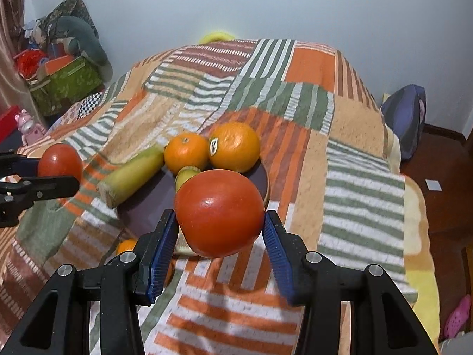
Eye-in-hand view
With the gripper camera fixed, should the dark purple plate located at (139, 213) be shifted right or left to centre it horizontally? right
What is the depth of the tomato located at (219, 208) relative to the small orange fruit located at (233, 141), as seen from the camera: farther or closer? closer
Which horizontal direction does the tomato located at (219, 208) take toward the dark purple plate located at (139, 213) in this image, right or left? left
